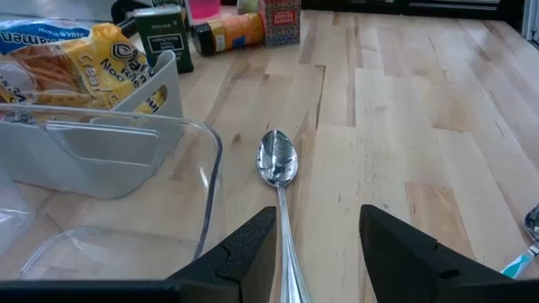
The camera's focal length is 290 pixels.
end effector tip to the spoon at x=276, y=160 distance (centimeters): 16.3
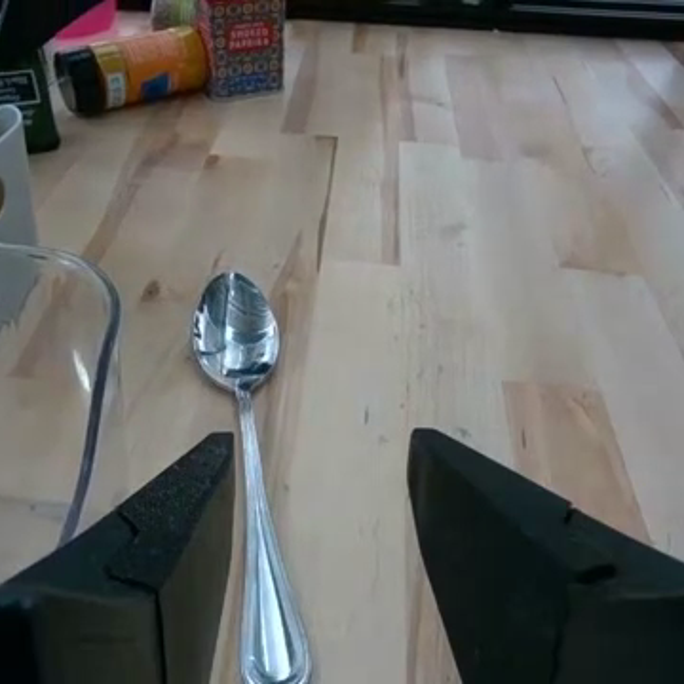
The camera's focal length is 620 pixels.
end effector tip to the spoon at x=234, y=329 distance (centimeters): 16.5
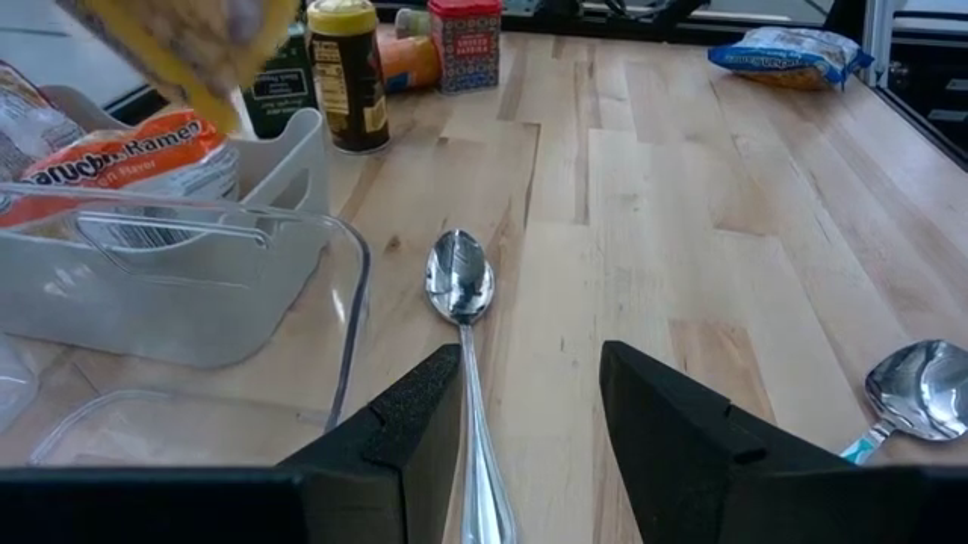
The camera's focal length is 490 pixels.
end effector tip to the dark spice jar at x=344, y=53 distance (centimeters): 32.8
